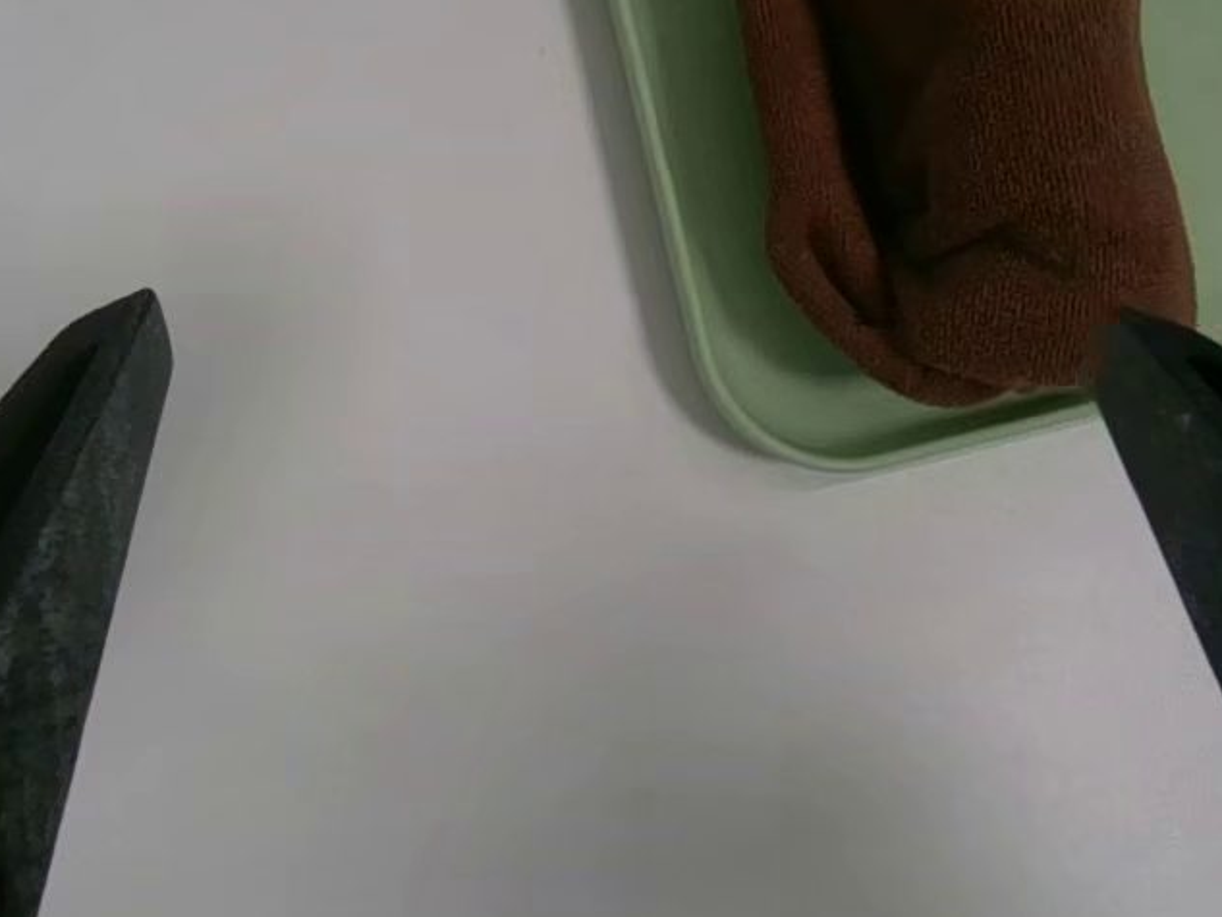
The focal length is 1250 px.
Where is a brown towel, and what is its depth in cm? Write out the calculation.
Location: (973, 222)
Endpoints: (756, 100), (1139, 48)
Size in the image = sqrt((1139 - 756)^2 + (100 - 48)^2) = 387 px
True size ≈ 7.2 cm
Depth = focal length * true size / size in the image = 1250 * 7.2 / 387 = 23.3 cm
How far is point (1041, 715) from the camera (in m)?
0.29
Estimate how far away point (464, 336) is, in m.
0.28
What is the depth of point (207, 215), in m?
0.27
